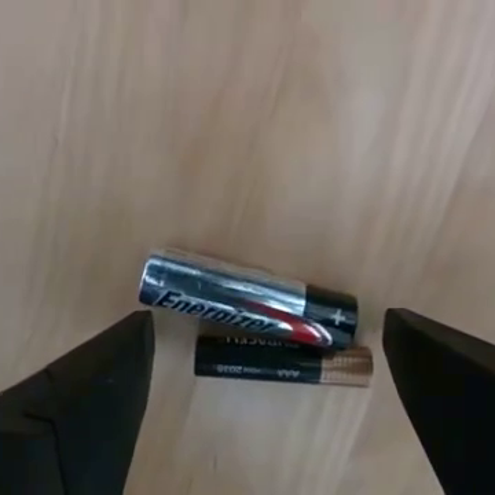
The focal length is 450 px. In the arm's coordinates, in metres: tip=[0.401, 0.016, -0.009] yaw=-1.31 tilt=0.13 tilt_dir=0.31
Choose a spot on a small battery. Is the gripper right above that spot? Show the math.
Small battery: at (248, 358)
Spot straight below the gripper: (269, 326)
Gap right in the picture: about -0.006 m
Gap up in the picture: about -0.003 m
Picture right, in the arm's axes = (cos(yaw), sin(yaw)) = (cos(-1.31), sin(-1.31)) = (0.258, -0.966)
Picture up, in the arm's axes = (-sin(yaw), cos(yaw)) = (0.966, 0.258)
Move = gap right * picture right + gap up * picture up = -0.006 * (0.258, -0.966) + (-0.003) * (0.966, 0.258) = (-0.004, 0.005) m
Goal = tip + move = (0.401, 0.016) + (-0.004, 0.005) = (0.397, 0.021) m
Length of the move = sqrt((-0.004)^2 + 0.005^2) = 0.006 m
Lined up (within 0.02 m)? 0.006 < 0.02, so yes
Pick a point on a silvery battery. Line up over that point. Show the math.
Silvery battery: at (193, 283)
Spot straight below the gripper: (269, 326)
Gap right in the picture: about -0.016 m
Gap up in the picture: about 0.016 m
Picture right, in the arm's axes = (cos(yaw), sin(yaw)) = (cos(-1.31), sin(-1.31)) = (0.258, -0.966)
Picture up, in the arm's axes = (-sin(yaw), cos(yaw)) = (0.966, 0.258)
Move = gap right * picture right + gap up * picture up = -0.016 * (0.258, -0.966) + 0.016 * (0.966, 0.258) = (0.011, 0.020) m
Goal = tip + move = (0.401, 0.016) + (0.011, 0.020) = (0.412, 0.036) m
Length of the move = sqrt(0.011^2 + 0.020^2) = 0.023 m
Lined up before the move (within 0.02 m)? 0.023 >= 0.02, so no
